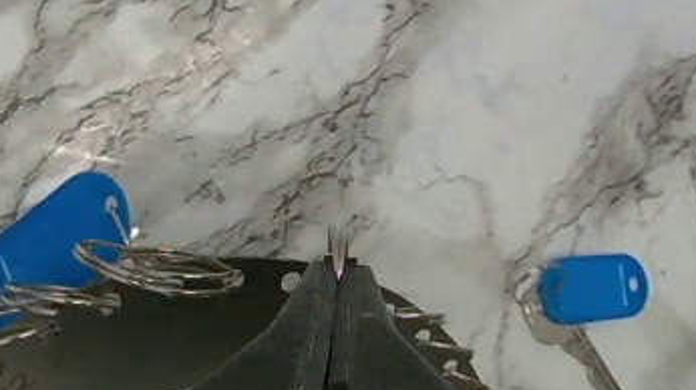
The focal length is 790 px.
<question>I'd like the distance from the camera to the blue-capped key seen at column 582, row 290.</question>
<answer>Roughly 26.1cm.</answer>
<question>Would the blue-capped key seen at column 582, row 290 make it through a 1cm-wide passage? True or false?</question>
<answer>False.</answer>
